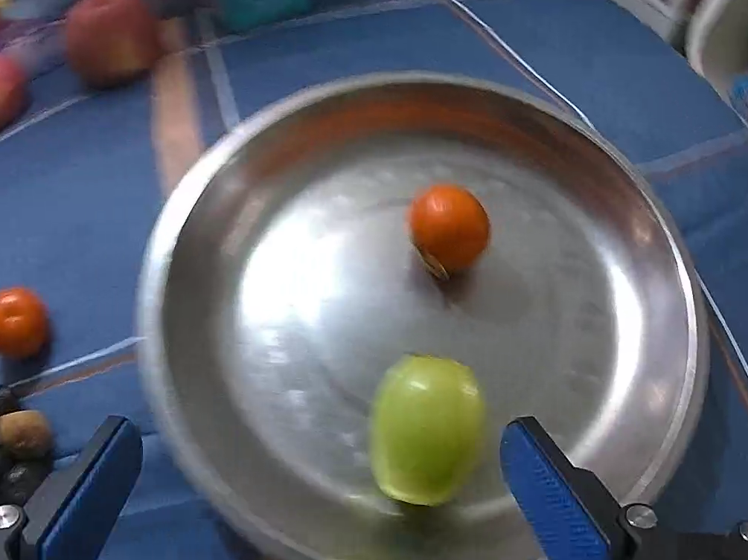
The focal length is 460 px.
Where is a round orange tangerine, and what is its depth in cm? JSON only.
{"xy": [449, 228], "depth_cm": 18.0}
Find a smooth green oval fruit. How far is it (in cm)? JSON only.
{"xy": [427, 429], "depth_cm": 14.0}
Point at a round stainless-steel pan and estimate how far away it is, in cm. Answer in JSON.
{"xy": [201, 422], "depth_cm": 15.8}
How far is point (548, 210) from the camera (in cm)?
20.8
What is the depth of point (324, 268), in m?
0.209
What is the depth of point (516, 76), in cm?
25.9
